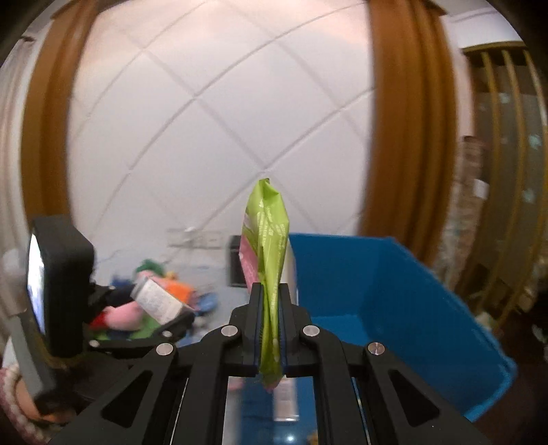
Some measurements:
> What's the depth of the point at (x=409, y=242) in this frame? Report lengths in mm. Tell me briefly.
That's 893 mm.
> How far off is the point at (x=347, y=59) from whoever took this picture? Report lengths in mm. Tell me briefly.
About 650 mm from the camera.
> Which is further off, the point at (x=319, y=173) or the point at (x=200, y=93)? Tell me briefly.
The point at (x=319, y=173), it's more distant.
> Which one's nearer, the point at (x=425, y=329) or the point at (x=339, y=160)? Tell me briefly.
The point at (x=425, y=329), I think.
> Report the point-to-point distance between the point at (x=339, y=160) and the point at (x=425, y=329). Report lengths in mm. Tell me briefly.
Close to 705 mm.
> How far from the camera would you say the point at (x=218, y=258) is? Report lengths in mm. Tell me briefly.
926 mm from the camera.
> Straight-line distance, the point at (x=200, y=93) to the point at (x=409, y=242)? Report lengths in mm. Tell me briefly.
About 1149 mm.
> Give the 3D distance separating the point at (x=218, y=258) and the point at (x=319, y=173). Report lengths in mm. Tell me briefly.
The distance is about 569 mm.
